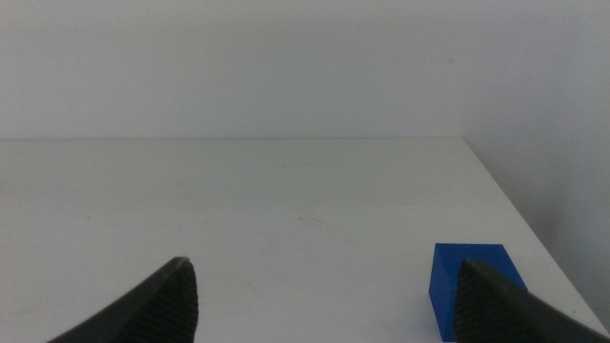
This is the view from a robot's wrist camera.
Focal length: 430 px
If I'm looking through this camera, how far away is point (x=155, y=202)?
486 mm.
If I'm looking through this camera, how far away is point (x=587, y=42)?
561 mm.
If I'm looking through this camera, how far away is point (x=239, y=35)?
583 mm.
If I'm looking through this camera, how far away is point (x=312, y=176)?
541 mm.
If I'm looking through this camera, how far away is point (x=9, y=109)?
633 mm.
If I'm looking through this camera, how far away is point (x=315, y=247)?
414 mm.
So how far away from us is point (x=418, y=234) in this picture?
429 mm.
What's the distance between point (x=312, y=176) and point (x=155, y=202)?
187 mm.
